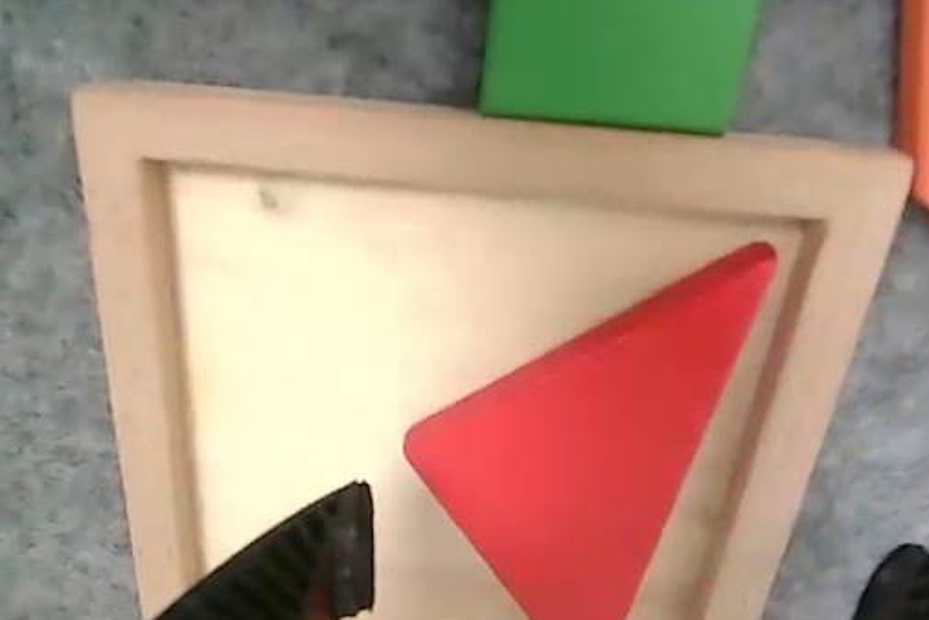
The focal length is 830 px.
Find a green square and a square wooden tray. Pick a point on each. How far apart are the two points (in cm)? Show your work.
Green square: pixel (626, 22), depth ≈ 11.2 cm
Square wooden tray: pixel (116, 365), depth ≈ 14.2 cm
Difference in the image plane ≈ 9.2 cm
Depth difference = 14.2 − 11.2 = 3.0 cm
Total distance = √(difference in the image plane² + depth difference²) = √(9.2² + 3.0²) = 9.7 cm
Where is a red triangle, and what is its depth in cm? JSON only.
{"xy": [591, 475], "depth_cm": 14.5}
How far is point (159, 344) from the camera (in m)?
0.141
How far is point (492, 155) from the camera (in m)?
0.121
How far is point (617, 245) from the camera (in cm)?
13.2
